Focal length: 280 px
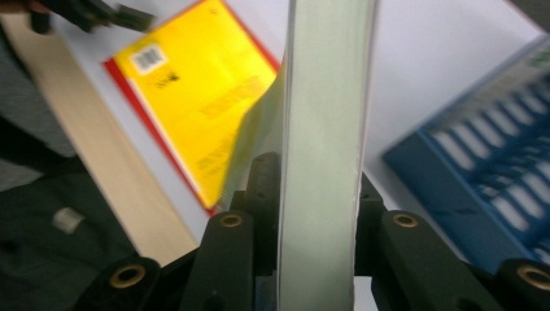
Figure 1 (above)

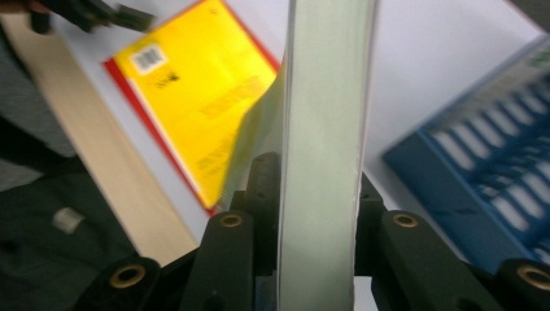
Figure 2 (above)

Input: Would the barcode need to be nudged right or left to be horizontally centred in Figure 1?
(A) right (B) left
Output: A
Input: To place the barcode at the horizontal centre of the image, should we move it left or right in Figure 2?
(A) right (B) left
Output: A
